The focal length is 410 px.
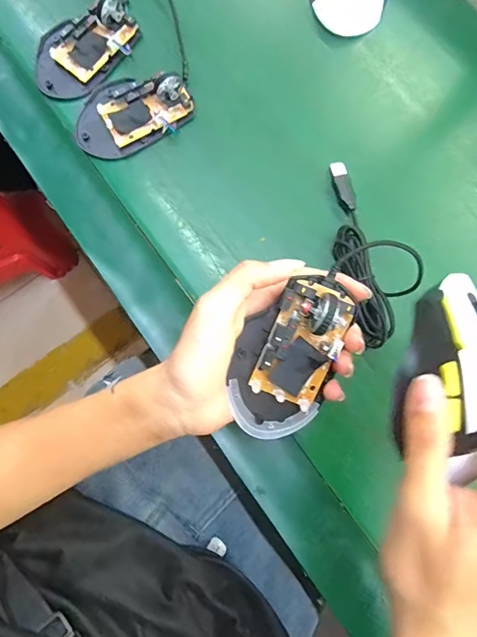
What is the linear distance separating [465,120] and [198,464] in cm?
50.2

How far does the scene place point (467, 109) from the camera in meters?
0.491

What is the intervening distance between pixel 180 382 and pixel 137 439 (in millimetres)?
57

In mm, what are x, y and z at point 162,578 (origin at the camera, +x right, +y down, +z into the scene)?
(-58, 196, 311)

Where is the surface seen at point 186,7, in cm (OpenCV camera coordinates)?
(-5.0, -29.9, 38.4)

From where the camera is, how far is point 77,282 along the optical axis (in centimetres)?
108.8

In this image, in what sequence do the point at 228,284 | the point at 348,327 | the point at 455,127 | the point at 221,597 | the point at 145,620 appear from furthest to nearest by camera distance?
the point at 455,127 → the point at 221,597 → the point at 145,620 → the point at 348,327 → the point at 228,284

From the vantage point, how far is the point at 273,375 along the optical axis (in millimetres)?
273

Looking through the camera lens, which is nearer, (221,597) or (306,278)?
(306,278)

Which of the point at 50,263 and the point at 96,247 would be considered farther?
the point at 50,263

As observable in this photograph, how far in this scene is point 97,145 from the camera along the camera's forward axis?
364mm

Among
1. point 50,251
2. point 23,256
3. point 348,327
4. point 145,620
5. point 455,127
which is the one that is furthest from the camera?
point 50,251

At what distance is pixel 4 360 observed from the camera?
3.498ft

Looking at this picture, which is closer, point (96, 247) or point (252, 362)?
point (252, 362)

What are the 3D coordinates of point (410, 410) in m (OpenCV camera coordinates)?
(0.087, 0.047, 0.210)

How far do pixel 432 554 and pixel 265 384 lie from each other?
0.125 meters

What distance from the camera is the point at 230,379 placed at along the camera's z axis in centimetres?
27.8

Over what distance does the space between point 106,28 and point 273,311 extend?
0.319 meters

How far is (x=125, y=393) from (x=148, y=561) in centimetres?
14.3

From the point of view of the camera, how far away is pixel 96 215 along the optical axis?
1.146 ft

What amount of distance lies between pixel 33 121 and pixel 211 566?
0.417 meters

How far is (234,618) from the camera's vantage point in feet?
1.087

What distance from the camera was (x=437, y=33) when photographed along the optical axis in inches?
17.78
